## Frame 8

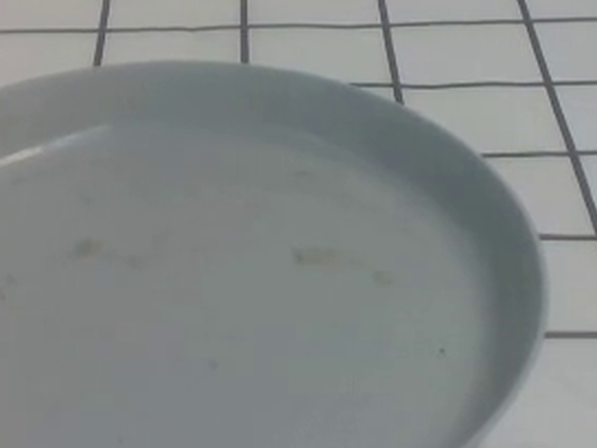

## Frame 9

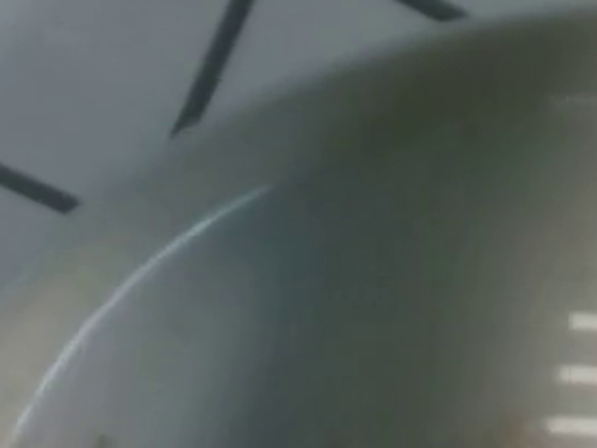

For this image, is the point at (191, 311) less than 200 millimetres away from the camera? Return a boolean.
true
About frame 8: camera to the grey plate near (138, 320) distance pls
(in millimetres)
339 millimetres
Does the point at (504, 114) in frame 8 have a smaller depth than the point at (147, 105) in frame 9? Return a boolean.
false
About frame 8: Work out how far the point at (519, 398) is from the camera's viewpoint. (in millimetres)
321 millimetres
